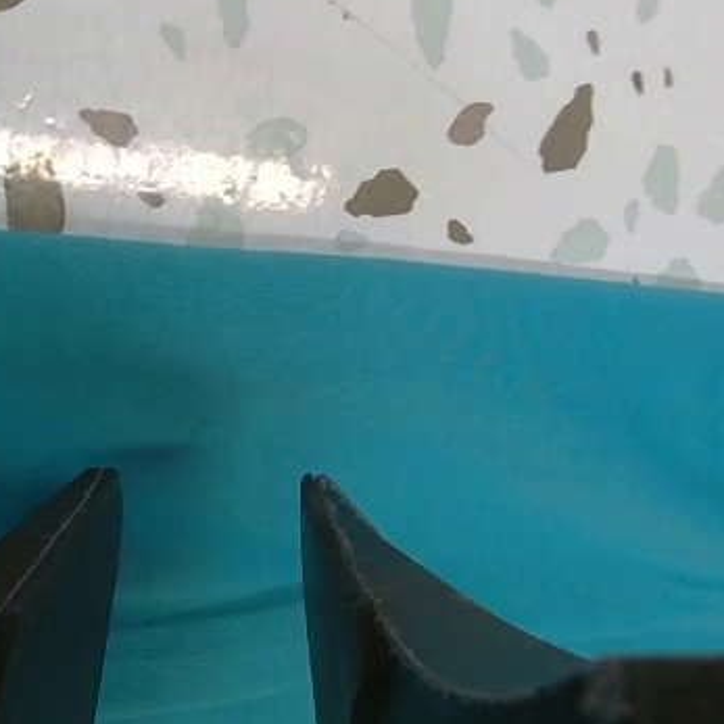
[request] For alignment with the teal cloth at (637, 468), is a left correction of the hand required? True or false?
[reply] false
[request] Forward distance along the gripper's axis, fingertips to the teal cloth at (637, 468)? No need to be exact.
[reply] 4 cm
